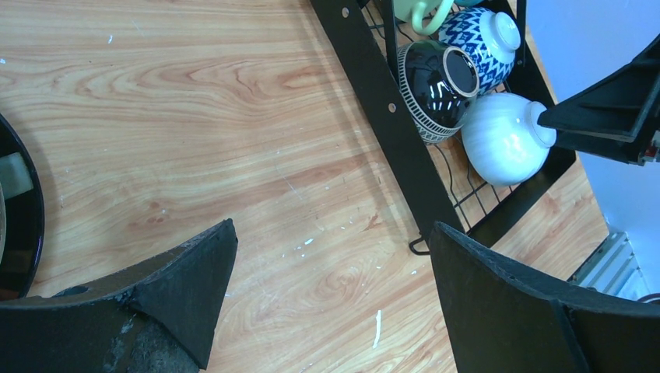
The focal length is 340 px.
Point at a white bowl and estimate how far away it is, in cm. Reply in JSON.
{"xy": [507, 143], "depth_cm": 36.6}
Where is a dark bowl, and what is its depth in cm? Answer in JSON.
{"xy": [23, 206], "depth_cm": 18.4}
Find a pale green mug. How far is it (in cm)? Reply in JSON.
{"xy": [411, 15], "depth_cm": 37.3}
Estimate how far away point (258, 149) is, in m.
0.290
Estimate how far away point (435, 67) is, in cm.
31.4
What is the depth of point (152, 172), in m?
0.244
